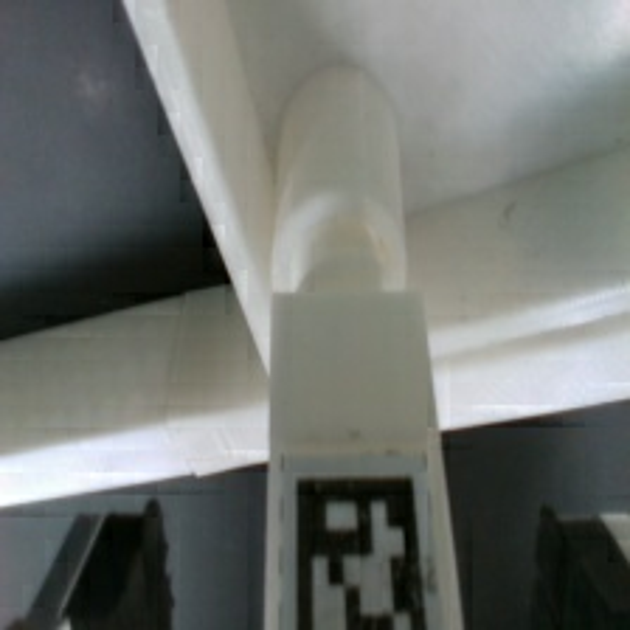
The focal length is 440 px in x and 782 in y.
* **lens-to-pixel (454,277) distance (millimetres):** 123
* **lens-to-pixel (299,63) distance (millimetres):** 111
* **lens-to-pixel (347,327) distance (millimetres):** 88
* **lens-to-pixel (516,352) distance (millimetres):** 124
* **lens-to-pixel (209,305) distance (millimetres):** 153
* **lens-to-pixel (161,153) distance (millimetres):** 129
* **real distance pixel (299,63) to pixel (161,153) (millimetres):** 45
